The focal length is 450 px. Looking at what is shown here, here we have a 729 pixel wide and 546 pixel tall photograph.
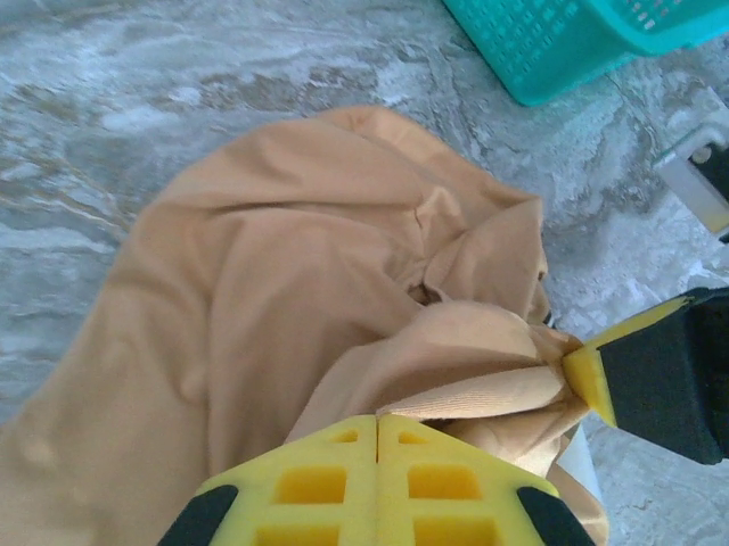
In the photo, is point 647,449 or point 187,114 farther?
point 647,449

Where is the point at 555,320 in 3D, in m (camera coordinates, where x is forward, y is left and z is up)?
(0.297, -0.124, -0.031)

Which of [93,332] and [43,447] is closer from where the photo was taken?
[43,447]

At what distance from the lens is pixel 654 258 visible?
350 mm

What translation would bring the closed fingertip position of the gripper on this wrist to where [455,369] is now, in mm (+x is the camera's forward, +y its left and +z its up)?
(61, -28, 2)

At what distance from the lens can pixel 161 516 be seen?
17.9 centimetres

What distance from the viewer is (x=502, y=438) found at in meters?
0.169

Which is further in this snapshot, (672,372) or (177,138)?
(177,138)

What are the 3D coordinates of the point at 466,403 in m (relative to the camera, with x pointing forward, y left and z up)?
(0.141, -0.031, -0.041)

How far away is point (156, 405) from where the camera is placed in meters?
0.186

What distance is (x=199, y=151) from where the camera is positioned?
0.821ft

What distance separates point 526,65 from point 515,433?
0.863ft

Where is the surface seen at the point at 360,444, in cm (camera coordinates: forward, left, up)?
(7.7, 0.2, -2.9)

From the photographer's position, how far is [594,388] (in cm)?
19.6

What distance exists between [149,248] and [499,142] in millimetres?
250

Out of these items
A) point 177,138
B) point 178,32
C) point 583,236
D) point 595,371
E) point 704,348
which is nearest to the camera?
point 704,348

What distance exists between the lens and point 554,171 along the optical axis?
343 millimetres

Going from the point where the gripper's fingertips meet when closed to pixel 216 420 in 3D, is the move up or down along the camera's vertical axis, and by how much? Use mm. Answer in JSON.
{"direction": "down", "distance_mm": 27}

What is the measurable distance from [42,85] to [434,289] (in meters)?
0.237

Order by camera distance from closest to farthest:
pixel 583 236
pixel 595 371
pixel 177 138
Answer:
pixel 595 371 < pixel 177 138 < pixel 583 236

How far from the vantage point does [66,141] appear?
0.746ft

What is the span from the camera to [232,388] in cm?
19.4

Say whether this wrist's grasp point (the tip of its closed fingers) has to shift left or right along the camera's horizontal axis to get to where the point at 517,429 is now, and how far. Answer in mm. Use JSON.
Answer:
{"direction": "right", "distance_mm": 57}

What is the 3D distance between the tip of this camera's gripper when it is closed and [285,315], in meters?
0.124

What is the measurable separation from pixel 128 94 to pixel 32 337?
0.454 feet

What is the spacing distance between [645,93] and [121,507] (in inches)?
20.01

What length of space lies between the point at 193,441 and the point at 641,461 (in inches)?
10.72
